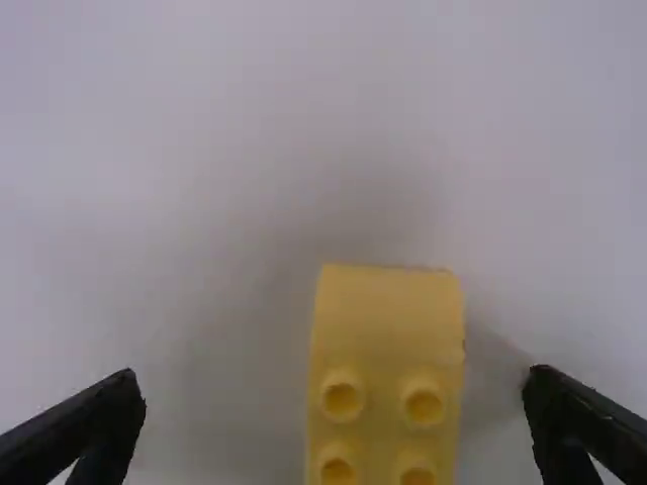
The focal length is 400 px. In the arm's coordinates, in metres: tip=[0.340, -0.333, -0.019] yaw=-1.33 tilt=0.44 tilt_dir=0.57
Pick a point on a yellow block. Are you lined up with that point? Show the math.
Yellow block: at (387, 356)
Spot straight below the gripper: (334, 389)
Gap right in the picture ≈ 0.013 m
Gap up in the picture ≈ 0.014 m
Picture right, in the arm's axes = (cos(yaw), sin(yaw)) = (cos(-1.33), sin(-1.33)) = (0.238, -0.971)
Picture up, in the arm's axes = (-sin(yaw), cos(yaw)) = (0.971, 0.238)
Move = gap right × picture right + gap up × picture up = 0.013 × (0.238, -0.971) + 0.014 × (0.971, 0.238) = (0.017, -0.009) m
Target = tip + move = (0.340, -0.333) + (0.017, -0.009) = (0.357, -0.342) m
Length of the move = √(0.017² + (-0.009)²) = 0.019 m
Lined up (within 0.02 m)? 0.019 < 0.02, so yes
